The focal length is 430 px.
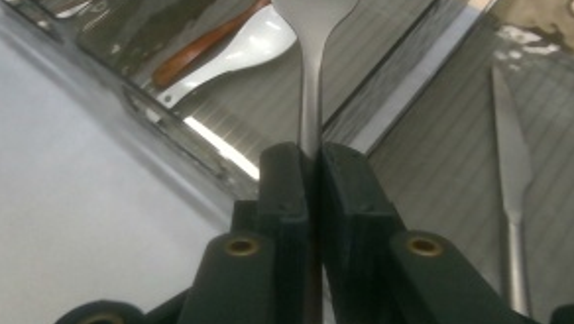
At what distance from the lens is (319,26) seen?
9.4 centimetres

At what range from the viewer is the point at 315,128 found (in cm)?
9.6

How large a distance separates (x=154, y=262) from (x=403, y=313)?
9.02 inches

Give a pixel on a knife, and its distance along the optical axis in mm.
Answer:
(512, 167), 281 mm

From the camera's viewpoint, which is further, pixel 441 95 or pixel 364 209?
pixel 441 95

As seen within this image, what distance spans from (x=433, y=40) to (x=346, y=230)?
0.28 m

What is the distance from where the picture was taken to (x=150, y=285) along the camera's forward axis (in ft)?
0.85

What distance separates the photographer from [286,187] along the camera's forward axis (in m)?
0.08

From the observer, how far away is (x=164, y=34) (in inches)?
12.52

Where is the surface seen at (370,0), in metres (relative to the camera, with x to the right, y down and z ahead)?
(0.069, -0.133, 0.351)

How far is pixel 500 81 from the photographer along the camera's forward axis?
30.9 centimetres

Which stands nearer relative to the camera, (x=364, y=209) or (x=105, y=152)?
(x=364, y=209)

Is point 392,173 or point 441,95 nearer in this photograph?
point 392,173

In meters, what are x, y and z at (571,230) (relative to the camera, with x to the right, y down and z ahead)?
(0.175, 0.042, 0.270)

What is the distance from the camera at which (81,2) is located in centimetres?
35.6

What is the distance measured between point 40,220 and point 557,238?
0.33m

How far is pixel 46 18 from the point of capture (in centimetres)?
27.0

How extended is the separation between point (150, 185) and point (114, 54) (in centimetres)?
9.3
